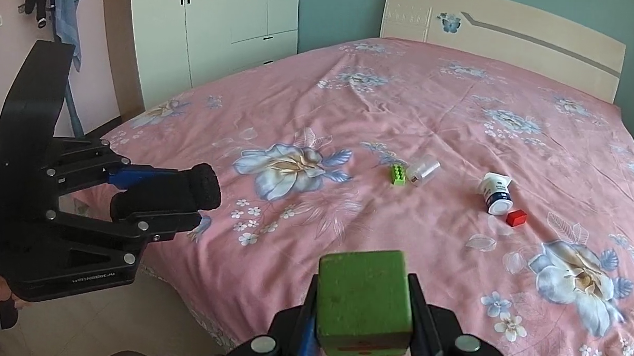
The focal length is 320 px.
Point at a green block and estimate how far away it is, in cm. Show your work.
Pixel: (365, 318)
Edges: (317, 306), (410, 302)
Size in pixels = √((410 - 317)² + (306 - 302)²) = 93 px
Actual size ≈ 2.9 cm
Distance from the camera = focal length × actual size / size in pixels = 320 × 2.9 / 93 = 10.0 cm
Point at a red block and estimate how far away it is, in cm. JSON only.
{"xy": [515, 218], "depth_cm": 55.0}
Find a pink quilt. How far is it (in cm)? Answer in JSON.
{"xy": [598, 283], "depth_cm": 44.2}
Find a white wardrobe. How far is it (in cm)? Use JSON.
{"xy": [195, 36], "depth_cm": 171.4}
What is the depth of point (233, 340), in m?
0.482
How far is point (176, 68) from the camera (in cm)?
170.6
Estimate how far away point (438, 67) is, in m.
1.533
